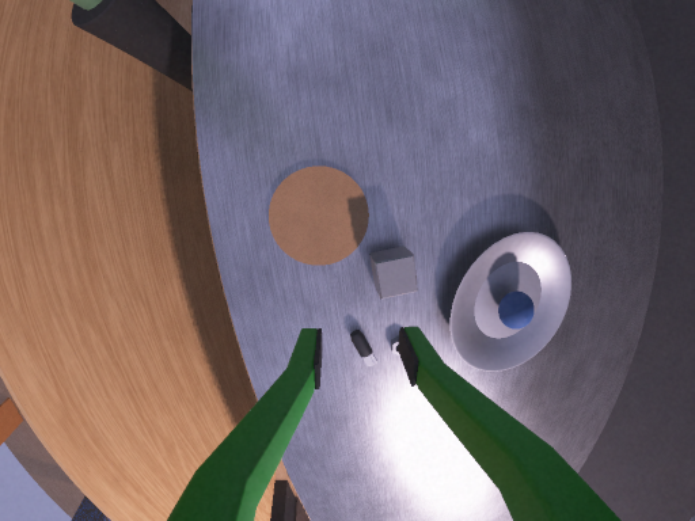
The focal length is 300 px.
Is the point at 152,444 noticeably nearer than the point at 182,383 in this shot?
Yes

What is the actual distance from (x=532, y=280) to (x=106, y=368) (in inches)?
27.71

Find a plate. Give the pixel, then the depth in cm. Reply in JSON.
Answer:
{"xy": [492, 282], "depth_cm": 31.3}

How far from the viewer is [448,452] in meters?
0.393

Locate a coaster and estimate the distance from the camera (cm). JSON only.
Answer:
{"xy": [318, 216], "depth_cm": 28.0}

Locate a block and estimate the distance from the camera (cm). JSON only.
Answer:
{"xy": [394, 272], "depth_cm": 26.6}

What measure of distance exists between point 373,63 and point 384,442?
466mm

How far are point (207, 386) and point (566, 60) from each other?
112.2 cm

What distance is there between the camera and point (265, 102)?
251 mm

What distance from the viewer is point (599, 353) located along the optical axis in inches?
14.70

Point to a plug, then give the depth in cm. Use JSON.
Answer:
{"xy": [363, 348], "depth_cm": 31.1}

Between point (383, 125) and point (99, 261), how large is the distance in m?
0.559

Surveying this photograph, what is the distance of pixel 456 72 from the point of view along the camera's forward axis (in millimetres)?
253

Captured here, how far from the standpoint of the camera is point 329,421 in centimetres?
35.4

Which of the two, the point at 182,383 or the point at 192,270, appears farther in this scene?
the point at 192,270

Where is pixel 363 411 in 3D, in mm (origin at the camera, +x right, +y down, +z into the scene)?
(20, 193, 353)

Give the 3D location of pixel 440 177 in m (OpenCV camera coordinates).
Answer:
(0.092, -0.083, 0.282)

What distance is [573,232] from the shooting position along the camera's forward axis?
0.309 meters

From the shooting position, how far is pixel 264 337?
0.314 m

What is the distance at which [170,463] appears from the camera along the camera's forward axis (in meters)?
0.516

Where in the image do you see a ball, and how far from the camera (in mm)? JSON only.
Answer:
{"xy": [516, 310], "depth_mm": 283}

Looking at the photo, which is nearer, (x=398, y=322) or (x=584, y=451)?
(x=398, y=322)
